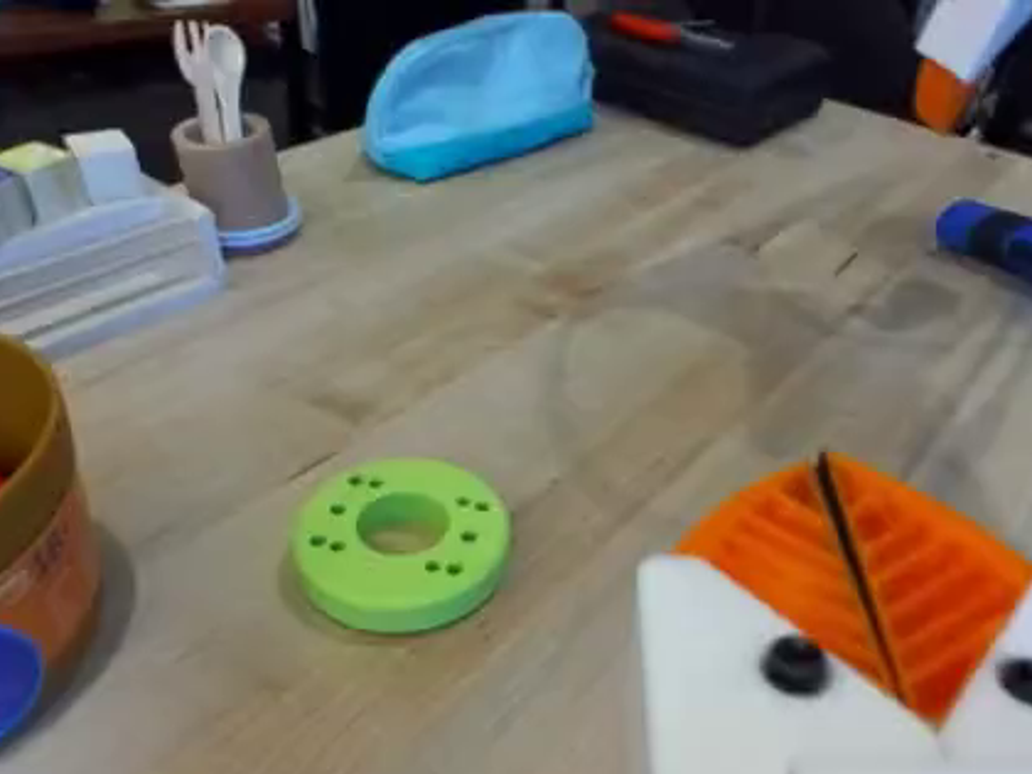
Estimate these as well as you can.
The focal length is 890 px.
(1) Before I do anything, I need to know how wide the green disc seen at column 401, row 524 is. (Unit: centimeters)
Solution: 8.6 cm
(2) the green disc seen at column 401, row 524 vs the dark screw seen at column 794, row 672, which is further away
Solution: the green disc
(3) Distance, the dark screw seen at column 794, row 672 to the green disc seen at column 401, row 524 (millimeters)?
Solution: 301 mm
